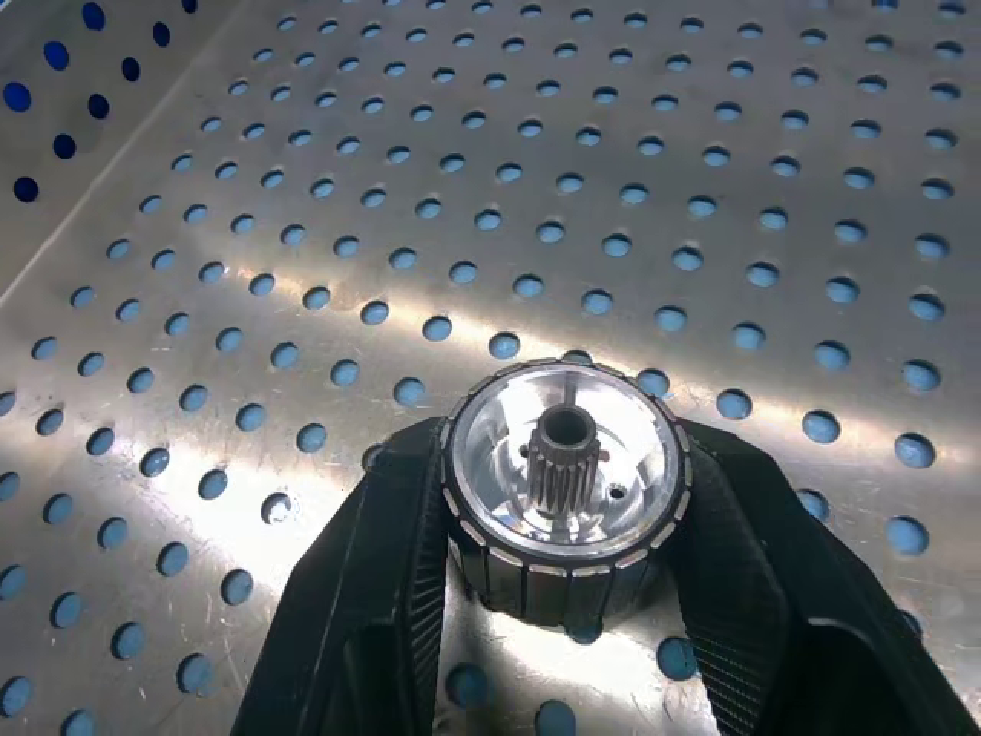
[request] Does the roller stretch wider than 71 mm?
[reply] No
